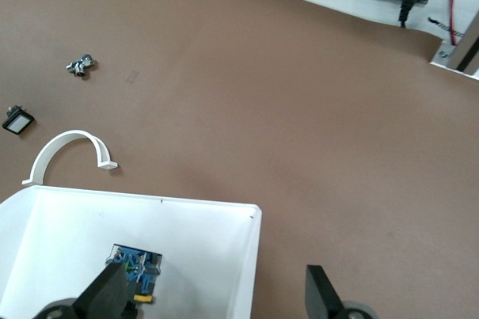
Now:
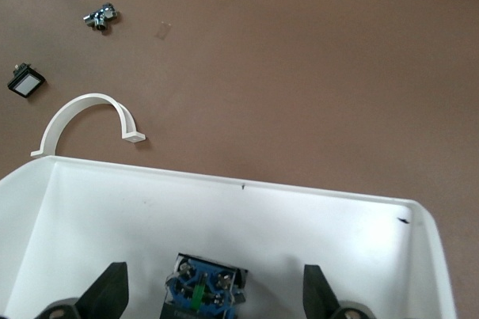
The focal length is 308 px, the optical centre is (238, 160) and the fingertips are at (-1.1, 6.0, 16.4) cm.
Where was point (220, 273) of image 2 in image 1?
[138, 254]
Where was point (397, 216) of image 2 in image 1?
[250, 214]
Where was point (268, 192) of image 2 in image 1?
[176, 204]
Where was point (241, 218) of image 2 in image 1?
[159, 221]
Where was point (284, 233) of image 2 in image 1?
[184, 230]
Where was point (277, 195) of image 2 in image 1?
[181, 205]
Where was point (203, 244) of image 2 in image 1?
[135, 240]
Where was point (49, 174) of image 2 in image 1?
[34, 200]
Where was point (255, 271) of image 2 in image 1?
[166, 255]
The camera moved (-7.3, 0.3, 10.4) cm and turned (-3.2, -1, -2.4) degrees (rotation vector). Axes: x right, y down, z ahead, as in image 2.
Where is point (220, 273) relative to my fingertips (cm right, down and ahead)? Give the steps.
In image 1: (138, 254)
Lens distortion: small
Without the rotation = (138, 254) rotated by (3.2, 1, 2.4) degrees = (142, 231)
Parallax in x = 142 - 220 = -78 px
Pixels from centre = 142 - 238 = -96 px
Depth = (focal length · move right - pixels from centre · move ahead) / parallax = (308 · (-7.3) - (-96) · 10.4) / (-78) = (-2248.4 - (-998.4)) / (-78) = -1250 / (-78) = 16.0 cm
Right of the camera = (x - centre x) · depth / focal length = (220 - 238) · 16.0 / 308 = -0.9 cm
Down from the camera = (y - centre y) · depth / focal length = (273 - 160) · 16.0 / 308 = 5.9 cm
Offset = (right, down, depth) - fingertips = (-0.9, 5.9, 16.0) - (-1.1, 6.0, 16.4) = (0.2, -0.1, -0.4) cm
Between the fingers? yes
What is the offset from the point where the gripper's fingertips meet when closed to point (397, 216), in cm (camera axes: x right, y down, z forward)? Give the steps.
In image 1: (250, 214)
Lens distortion: small
Without the rotation = (250, 214) rotated by (3.2, 1, 2.4) degrees = (253, 197)
Parallax in x = 253 - 397 = -144 px
Pixels from centre = 253 - 238 = 15 px
Depth = (focal length · move right - pixels from centre · move ahead) / parallax = (308 · (-7.3) - 15 · 10.4) / (-144) = (-2248.4 - 156) / (-144) = -2404.4 / (-144) = 16.7 cm
Right of the camera = (x - centre x) · depth / focal length = (397 - 238) · 16.7 / 308 = 8.6 cm
Down from the camera = (y - centre y) · depth / focal length = (216 - 160) · 16.7 / 308 = 3.0 cm
Offset = (right, down, depth) - fingertips = (8.6, 3.0, 16.7) - (-1.1, 6.0, 16.4) = (9.7, -3.0, 0.3) cm
Between the fingers? no
